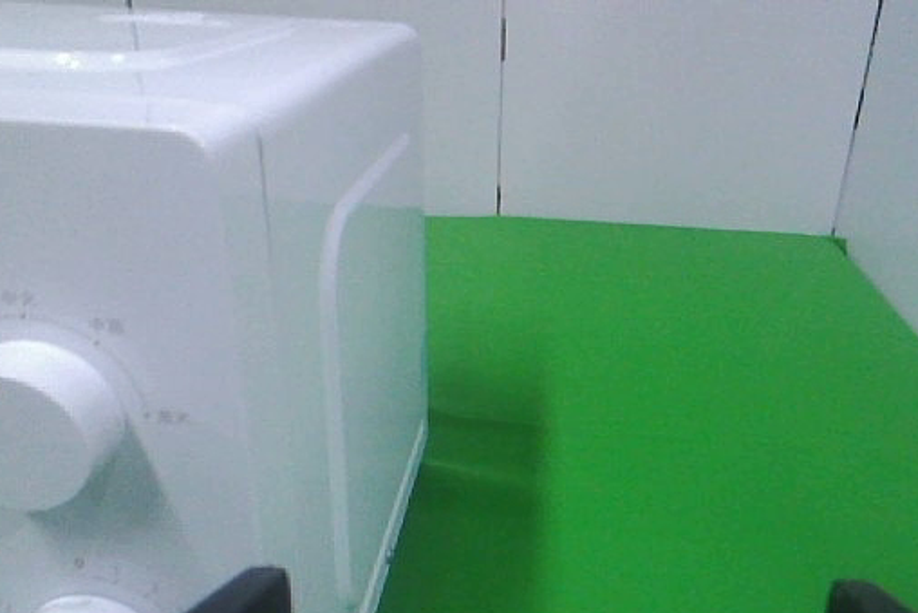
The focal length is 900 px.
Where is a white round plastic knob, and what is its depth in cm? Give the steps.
Pixel: (53, 411)
Edge pixels: (56, 348), (56, 505)
Apparent span = 505 − 348 = 157 px
Physical span ≈ 3.6 cm
Distance from the camera = focal length × physical span ÷ apparent span = 900 × 3.6 ÷ 157 = 20.6 cm
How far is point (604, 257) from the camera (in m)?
0.914
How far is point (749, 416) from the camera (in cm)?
62.5
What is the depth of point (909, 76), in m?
0.800
